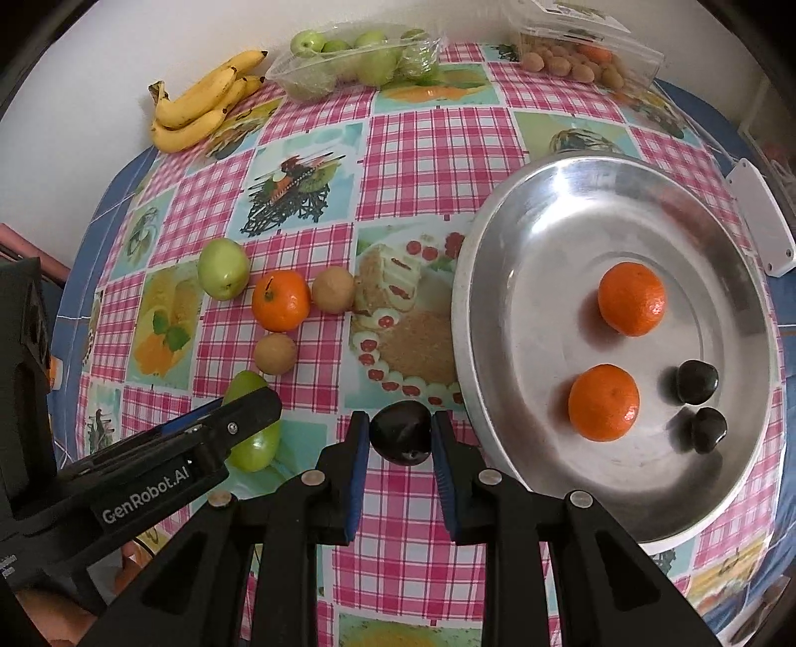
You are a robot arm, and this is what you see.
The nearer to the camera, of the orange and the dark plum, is the dark plum.
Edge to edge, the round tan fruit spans 25mm.
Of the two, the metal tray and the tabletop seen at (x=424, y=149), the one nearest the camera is the metal tray.
